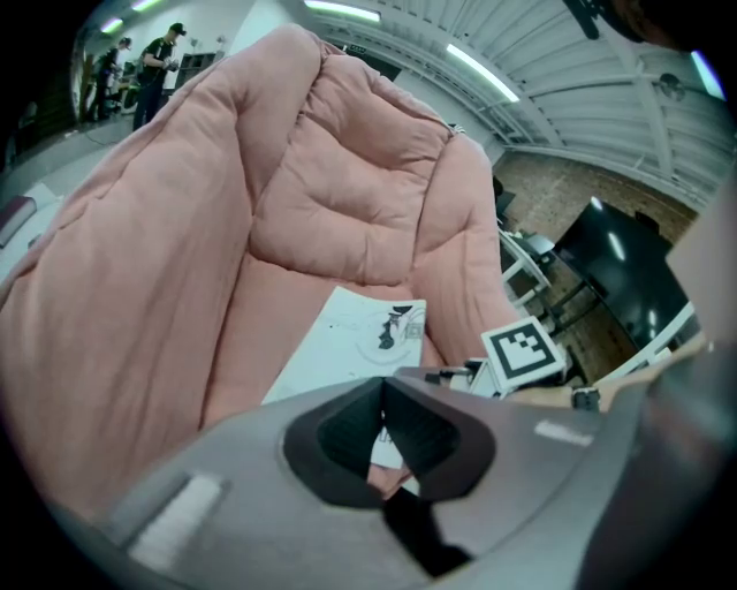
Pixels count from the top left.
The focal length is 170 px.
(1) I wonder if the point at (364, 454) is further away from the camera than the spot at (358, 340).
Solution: No.
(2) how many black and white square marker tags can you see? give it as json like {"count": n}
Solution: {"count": 1}
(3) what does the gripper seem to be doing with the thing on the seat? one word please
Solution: grasping
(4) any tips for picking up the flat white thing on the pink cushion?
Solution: pinch it gently by an edge
